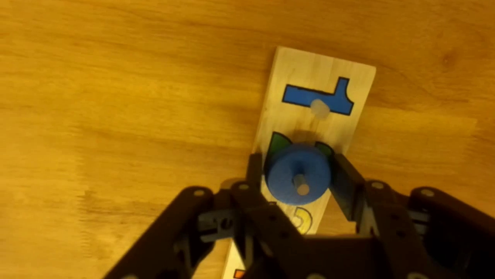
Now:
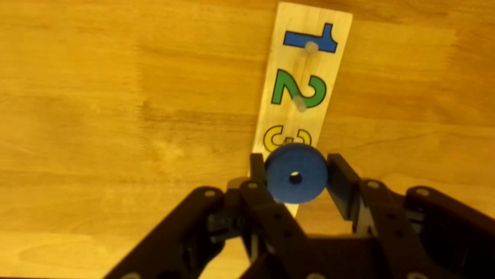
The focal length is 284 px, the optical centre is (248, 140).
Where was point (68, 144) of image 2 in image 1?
out of view
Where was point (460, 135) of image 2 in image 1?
hidden
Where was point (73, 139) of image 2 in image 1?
out of view
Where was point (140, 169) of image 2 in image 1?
[81, 269]
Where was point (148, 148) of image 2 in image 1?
[92, 244]
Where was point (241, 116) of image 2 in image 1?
hidden
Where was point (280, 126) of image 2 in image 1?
hidden
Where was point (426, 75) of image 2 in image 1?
[441, 169]
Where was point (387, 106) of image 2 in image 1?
hidden
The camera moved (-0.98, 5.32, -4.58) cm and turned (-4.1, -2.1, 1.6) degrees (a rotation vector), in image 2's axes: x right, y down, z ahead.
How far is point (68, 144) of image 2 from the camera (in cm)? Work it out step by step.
Same point in image 1: out of view, so can't triangulate
Depth by eye ≈ 24.6 cm
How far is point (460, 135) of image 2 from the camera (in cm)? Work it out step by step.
Same point in image 1: hidden, so can't triangulate
Depth by eye ≈ 25.0 cm
